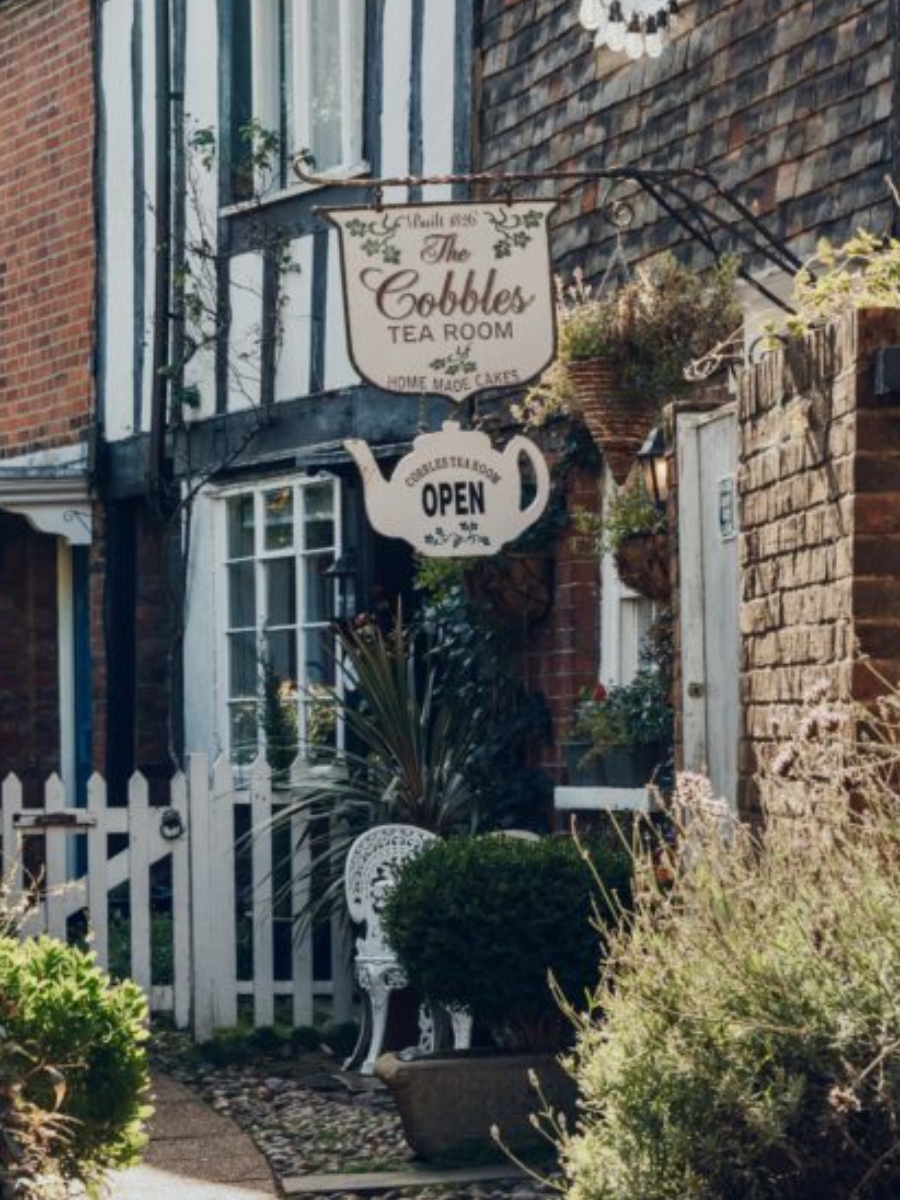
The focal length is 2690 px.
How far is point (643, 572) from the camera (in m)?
9.422
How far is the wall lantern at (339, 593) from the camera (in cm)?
1277.3
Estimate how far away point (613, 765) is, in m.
9.789
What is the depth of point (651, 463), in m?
8.969
